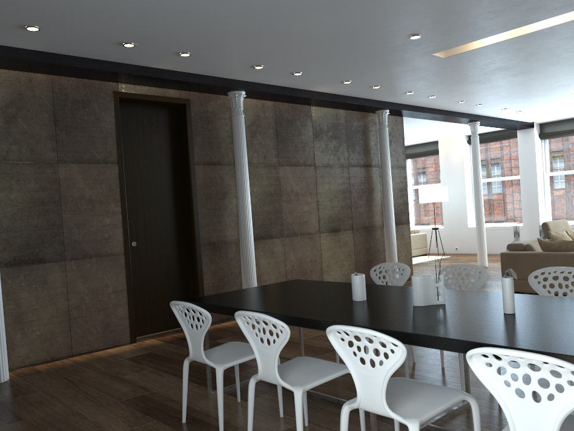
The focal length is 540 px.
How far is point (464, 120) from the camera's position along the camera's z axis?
10.4 metres

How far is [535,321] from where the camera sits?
8.38ft

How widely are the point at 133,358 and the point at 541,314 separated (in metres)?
3.95

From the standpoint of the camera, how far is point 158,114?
658 cm

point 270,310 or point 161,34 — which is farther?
point 161,34

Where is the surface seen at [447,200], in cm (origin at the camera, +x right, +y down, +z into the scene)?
(389, -35, 1296)

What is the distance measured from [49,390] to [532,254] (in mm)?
5941

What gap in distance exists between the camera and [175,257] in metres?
6.66

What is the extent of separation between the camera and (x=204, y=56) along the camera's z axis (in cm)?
556

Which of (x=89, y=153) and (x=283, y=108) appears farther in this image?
(x=283, y=108)

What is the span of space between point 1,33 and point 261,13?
7.20 feet

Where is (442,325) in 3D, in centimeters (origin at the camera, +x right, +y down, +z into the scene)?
(76, 54, 260)

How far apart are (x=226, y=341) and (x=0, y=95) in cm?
332

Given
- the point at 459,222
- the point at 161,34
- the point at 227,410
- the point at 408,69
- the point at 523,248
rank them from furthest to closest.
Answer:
the point at 459,222, the point at 523,248, the point at 408,69, the point at 161,34, the point at 227,410

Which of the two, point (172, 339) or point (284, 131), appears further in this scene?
point (284, 131)

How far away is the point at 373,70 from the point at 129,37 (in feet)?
9.83

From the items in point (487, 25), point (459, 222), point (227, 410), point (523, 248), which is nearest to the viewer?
point (227, 410)

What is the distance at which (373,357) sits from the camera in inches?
90.4

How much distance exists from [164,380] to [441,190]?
979 cm

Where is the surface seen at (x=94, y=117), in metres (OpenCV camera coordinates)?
(-2.07, -1.05, 5.81)

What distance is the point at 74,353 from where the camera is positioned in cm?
556

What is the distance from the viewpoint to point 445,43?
5.64 m

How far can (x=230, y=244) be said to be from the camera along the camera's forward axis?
273 inches
